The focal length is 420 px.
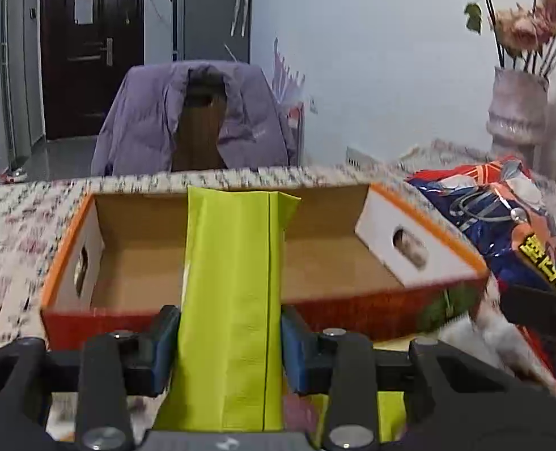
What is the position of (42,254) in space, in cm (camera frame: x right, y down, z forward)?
(-26.0, 3.5, 41.9)

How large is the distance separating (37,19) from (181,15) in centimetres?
216.6

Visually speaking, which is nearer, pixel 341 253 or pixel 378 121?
pixel 341 253

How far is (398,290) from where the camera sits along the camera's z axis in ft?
0.906

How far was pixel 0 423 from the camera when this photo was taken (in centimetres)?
5.2

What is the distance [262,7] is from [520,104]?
2.288 metres

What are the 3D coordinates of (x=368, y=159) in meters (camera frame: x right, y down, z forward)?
(0.351, -0.251, 1.595)

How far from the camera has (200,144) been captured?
125.2cm

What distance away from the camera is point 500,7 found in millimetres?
849

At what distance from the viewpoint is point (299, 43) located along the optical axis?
2.098 m

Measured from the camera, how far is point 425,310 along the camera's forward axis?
293 millimetres

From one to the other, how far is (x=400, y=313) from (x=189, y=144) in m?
1.069

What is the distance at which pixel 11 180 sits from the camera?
248.6cm

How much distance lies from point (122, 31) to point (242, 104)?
3.651 m

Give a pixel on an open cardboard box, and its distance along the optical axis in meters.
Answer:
[141,253], 0.439 meters

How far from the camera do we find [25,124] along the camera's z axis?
135.58 inches

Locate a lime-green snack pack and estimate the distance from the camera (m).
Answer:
(232, 287), 0.134 m

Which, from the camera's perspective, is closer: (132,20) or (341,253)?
(341,253)

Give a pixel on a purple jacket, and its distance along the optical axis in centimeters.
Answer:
(147, 117), 116.2 centimeters

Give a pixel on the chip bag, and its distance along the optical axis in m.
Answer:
(510, 213), 0.174 m
